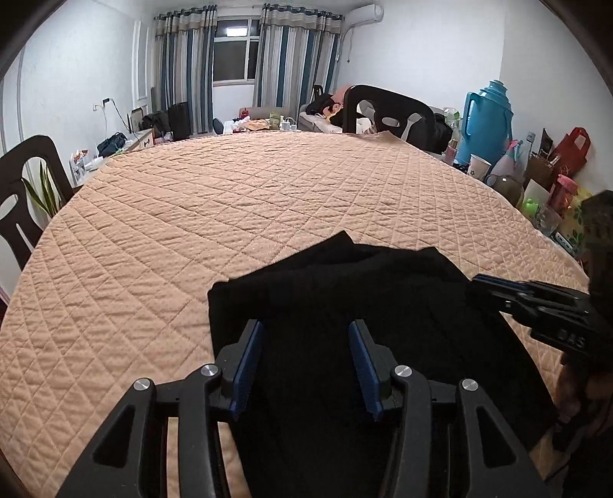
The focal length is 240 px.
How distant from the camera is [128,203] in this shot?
0.258m

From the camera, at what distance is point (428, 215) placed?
30.0 centimetres

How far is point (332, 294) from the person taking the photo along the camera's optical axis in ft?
0.474

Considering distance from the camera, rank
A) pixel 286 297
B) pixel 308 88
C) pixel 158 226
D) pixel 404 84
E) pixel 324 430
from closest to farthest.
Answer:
pixel 324 430, pixel 286 297, pixel 158 226, pixel 404 84, pixel 308 88

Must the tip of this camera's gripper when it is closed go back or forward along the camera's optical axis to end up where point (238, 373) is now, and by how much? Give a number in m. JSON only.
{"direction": "back", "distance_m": 0.055}

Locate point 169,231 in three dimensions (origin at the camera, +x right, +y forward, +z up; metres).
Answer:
(-0.142, 0.221, 0.034)

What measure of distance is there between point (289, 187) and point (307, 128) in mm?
3129

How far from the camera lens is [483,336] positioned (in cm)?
13.2

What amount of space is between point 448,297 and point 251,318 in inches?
5.70

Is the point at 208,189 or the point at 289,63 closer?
the point at 208,189

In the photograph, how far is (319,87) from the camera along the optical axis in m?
3.261

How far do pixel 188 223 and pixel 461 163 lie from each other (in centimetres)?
77.1

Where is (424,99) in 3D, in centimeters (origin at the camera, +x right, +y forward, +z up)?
(138.6, 192.9, 186.1)

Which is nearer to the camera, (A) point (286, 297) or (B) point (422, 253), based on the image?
(A) point (286, 297)

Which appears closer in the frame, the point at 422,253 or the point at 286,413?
the point at 286,413

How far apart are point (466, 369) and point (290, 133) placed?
61.0 cm

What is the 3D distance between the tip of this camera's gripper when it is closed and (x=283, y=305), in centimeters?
1.7

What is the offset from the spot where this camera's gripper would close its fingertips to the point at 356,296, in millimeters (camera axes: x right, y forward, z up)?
(34, 16, 14)

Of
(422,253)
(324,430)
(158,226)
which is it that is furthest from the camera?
(158,226)

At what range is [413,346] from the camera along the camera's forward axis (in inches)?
5.00

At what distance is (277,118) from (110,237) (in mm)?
1717

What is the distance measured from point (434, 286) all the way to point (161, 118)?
12.691 feet

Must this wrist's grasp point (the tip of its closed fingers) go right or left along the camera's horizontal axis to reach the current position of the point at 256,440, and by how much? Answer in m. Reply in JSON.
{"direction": "left", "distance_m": 0.022}

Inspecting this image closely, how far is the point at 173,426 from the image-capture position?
9.6 centimetres

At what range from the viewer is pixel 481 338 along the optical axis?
0.130m

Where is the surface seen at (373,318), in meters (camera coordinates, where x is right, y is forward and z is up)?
(0.044, 0.138, -0.034)

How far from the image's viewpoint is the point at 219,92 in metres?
3.068
